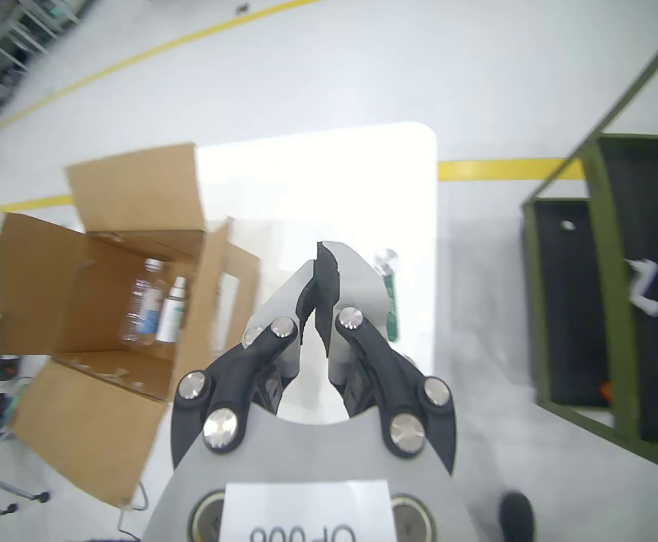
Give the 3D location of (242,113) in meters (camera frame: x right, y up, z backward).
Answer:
(-0.479, 0.907, -1.478)

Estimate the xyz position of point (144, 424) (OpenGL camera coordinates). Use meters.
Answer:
(-0.223, -0.205, -0.296)

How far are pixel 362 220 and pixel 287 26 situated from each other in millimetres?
1894

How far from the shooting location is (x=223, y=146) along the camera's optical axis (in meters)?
0.61

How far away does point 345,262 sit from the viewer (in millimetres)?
106

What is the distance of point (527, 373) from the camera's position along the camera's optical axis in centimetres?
80.9

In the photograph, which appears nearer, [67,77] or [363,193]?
[363,193]

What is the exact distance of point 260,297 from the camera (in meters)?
0.48

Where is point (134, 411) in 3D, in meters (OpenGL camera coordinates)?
(-0.242, -0.196, -0.305)

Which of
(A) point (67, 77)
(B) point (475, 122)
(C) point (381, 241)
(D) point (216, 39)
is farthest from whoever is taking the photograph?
(A) point (67, 77)

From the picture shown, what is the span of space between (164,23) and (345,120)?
2.29m

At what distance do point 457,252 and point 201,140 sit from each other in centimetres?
158.3

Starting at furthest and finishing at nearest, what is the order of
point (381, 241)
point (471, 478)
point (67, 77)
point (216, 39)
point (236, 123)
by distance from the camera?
1. point (67, 77)
2. point (216, 39)
3. point (236, 123)
4. point (471, 478)
5. point (381, 241)

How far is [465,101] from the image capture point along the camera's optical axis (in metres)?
1.10

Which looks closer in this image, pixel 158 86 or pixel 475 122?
pixel 475 122

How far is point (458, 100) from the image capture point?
3.638 ft

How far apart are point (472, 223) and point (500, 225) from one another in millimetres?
103

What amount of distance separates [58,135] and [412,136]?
3.32 meters

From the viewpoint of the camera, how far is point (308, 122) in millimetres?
1318

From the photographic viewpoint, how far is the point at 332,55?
1.39 meters

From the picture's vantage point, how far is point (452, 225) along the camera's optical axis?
99.6 centimetres

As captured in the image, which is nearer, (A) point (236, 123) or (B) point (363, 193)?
(B) point (363, 193)

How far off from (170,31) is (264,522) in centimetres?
313.8
